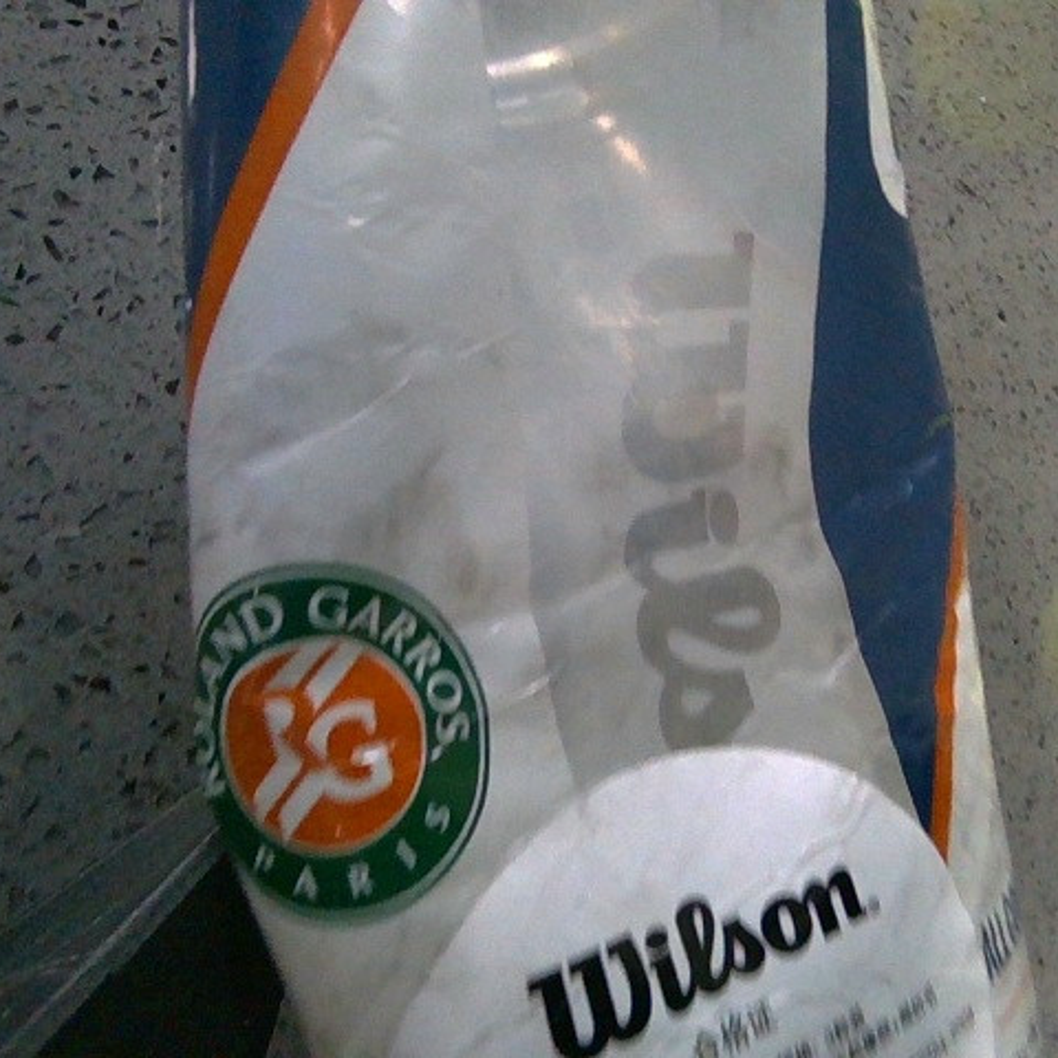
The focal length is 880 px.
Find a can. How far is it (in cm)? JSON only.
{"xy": [576, 508], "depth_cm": 7.3}
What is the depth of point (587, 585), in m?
0.073
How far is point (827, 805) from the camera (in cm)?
7.8
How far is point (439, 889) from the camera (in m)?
0.068
